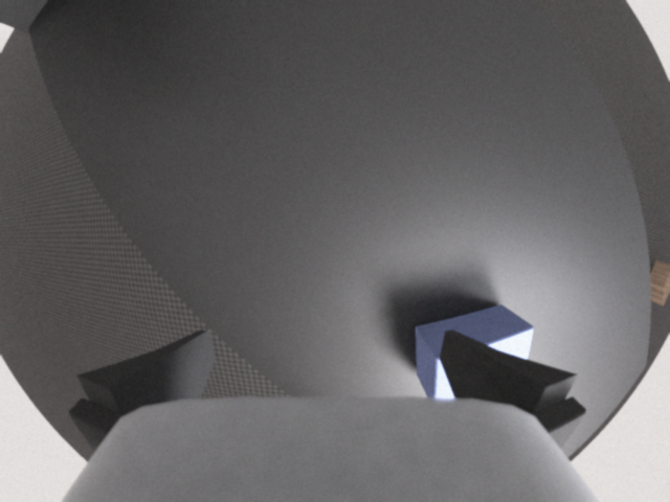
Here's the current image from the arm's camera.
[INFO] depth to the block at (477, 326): 210 mm
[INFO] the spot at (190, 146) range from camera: 199 mm
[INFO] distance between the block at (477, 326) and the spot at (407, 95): 216 mm
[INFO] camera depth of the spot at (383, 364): 247 mm
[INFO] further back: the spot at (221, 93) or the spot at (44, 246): the spot at (44, 246)
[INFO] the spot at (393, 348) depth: 243 mm
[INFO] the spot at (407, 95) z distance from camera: 196 mm
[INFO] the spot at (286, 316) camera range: 233 mm
